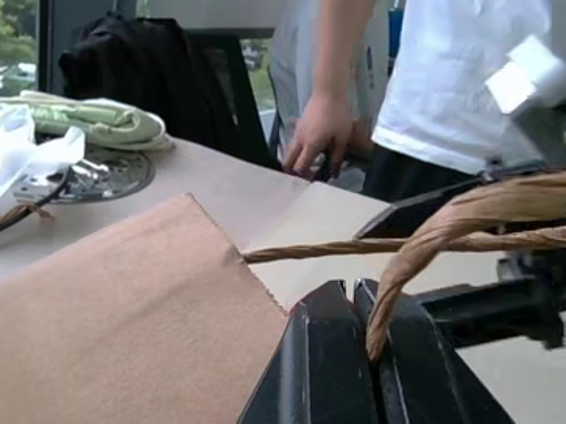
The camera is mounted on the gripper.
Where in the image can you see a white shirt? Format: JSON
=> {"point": [552, 21]}
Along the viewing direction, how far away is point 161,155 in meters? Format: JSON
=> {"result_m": 0.73}
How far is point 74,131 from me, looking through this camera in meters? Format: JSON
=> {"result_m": 0.59}
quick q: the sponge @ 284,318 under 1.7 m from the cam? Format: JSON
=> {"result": null}
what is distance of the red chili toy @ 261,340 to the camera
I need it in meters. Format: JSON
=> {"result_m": null}
